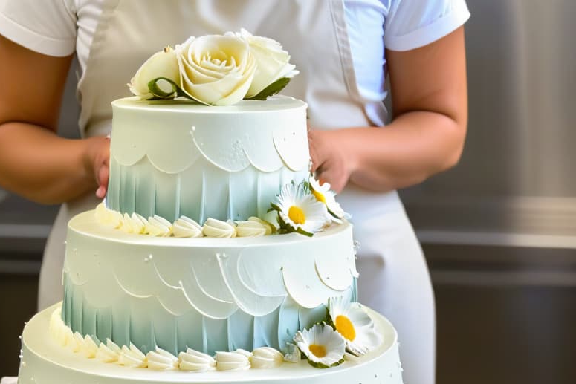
the depth at the top cake tier at (x=205, y=157)?
=> About 1.32 m
Give me the direct distance from the middle cake tier at (x=201, y=287) to the top cake tier at (x=205, y=157).
=> About 0.11 m
Where along the depth axis is the three-tiered wedding cake at (x=207, y=313), counting from the camera?
=> About 1.31 m
Is point (x=389, y=7) farther from the camera than point (x=209, y=261), or is it the other way around?
=> Point (x=389, y=7)
What's the depth of the middle cake tier at (x=201, y=287) in this frame?
=> About 1.31 m
Can you tell how far point (x=21, y=27) is from the camera?
=> About 1.69 m
Using depth, how far is point (x=389, y=7) from the three-tiered wedding cake at (x=207, y=313)?
=> About 0.54 m
Give the depth of point (x=241, y=133) relative to the camera.
=> About 1.33 m
